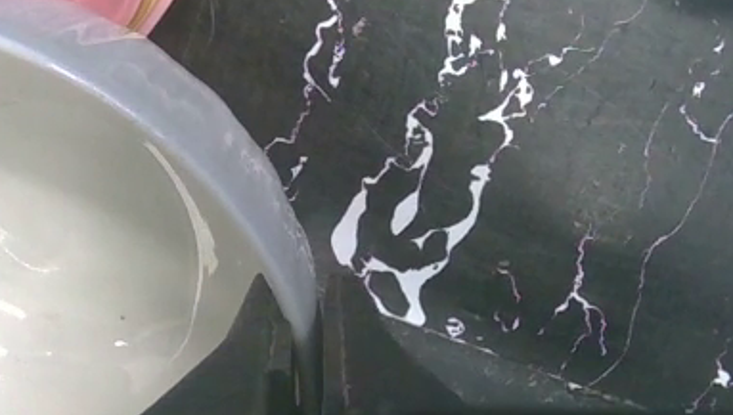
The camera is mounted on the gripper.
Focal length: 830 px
**Question:** Which sits closer to the camera, the spot at pixel <599, 10> or the spot at pixel <265, 375>, in this frame?
**Answer:** The spot at pixel <265, 375> is the nearer one.

**Question:** Work out how far the spot at pixel <622, 27> is from the camera's viewpoint. (in centimeters) Roughly is fine.
**Answer:** That's 25 centimeters.

**Question:** distance from camera to the spot at pixel <349, 6> in centimeters? Roughly is fine.
**Answer:** Close to 25 centimeters.

